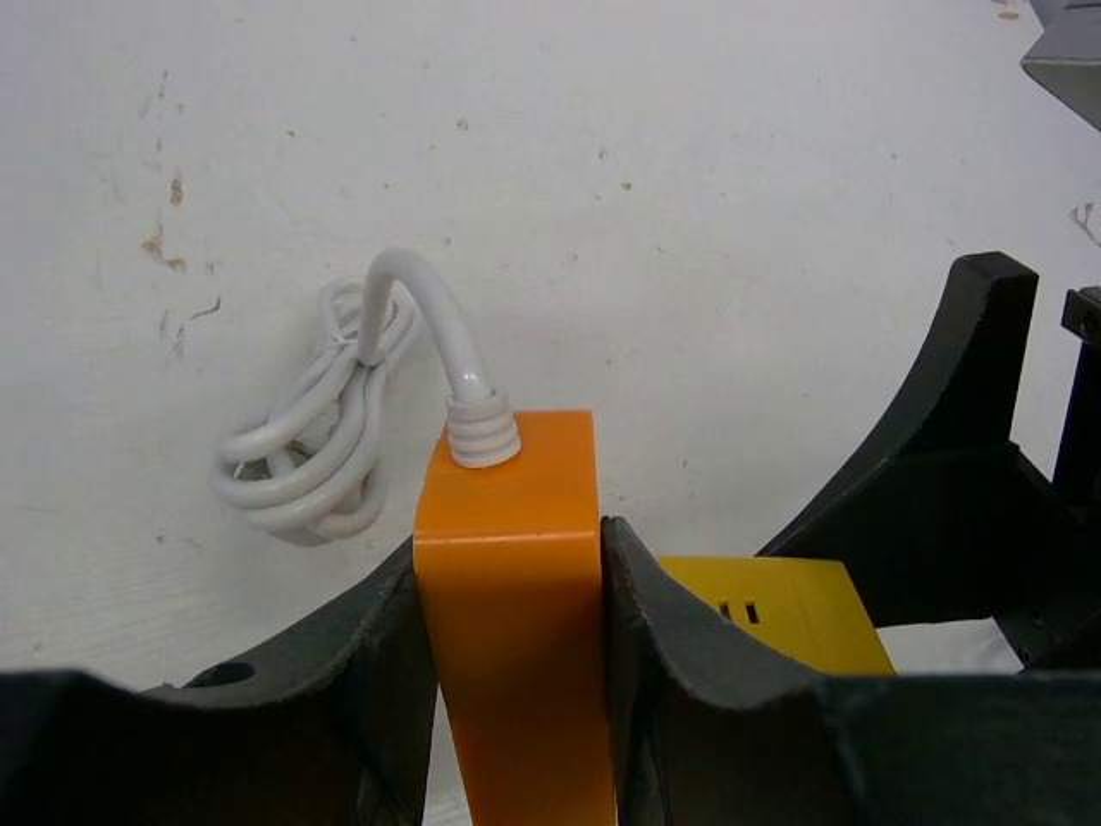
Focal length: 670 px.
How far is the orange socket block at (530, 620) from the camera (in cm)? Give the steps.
Actual size ≈ 3.0 cm
Opposite edges: (427, 626), (600, 617)
Apparent size = √((600 - 427)² + (626 - 617)²) = 173 px
Depth = focal length · actual size / apparent size = 670 · 3.0 / 173 = 11.6 cm
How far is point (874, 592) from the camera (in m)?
0.183
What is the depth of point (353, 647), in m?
0.082
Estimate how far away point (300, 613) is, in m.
0.290
